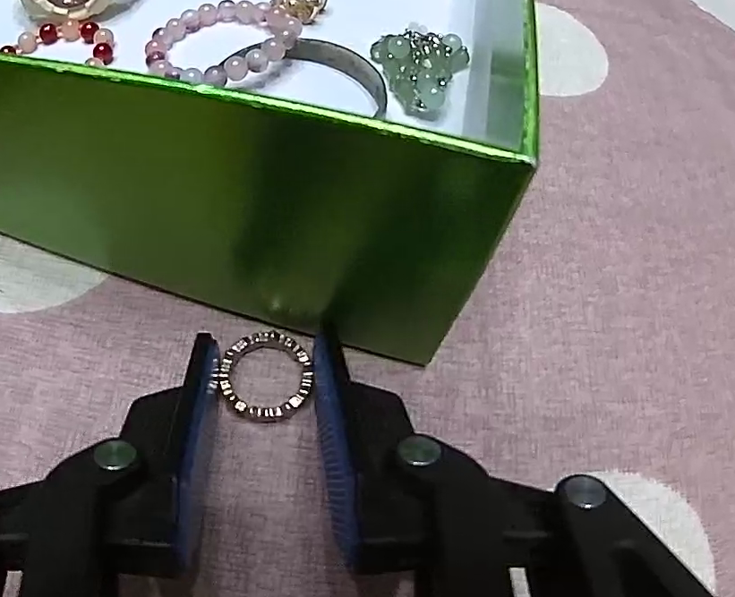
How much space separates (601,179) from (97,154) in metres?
0.155

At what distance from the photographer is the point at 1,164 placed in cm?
9.8

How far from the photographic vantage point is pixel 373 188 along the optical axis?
80mm

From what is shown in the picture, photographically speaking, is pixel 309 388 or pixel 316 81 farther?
pixel 316 81

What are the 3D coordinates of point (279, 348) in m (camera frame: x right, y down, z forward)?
(-0.021, 0.012, 0.132)

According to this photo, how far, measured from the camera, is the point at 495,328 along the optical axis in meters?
0.143

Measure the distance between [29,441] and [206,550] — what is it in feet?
0.164

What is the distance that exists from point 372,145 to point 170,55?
143 mm

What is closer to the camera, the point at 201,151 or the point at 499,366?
the point at 201,151

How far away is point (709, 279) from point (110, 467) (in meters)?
0.176

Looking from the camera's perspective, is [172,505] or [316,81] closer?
[172,505]

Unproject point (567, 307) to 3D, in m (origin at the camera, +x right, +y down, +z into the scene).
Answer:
(0.056, 0.004, 0.148)

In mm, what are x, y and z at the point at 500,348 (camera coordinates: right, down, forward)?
(35, 14, 140)

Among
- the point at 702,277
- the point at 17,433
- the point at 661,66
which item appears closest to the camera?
the point at 17,433

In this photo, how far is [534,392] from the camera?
0.136 m

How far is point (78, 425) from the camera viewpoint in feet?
0.382

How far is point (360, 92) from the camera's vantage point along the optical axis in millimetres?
175

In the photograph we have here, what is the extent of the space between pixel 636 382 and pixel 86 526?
0.135 m

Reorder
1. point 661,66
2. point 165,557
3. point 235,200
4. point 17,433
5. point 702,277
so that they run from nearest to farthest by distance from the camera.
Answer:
point 165,557, point 235,200, point 17,433, point 702,277, point 661,66

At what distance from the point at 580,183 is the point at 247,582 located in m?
0.150

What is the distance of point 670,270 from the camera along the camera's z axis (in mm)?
158

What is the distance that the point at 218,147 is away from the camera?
0.257 feet

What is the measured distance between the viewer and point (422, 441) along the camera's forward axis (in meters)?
0.088
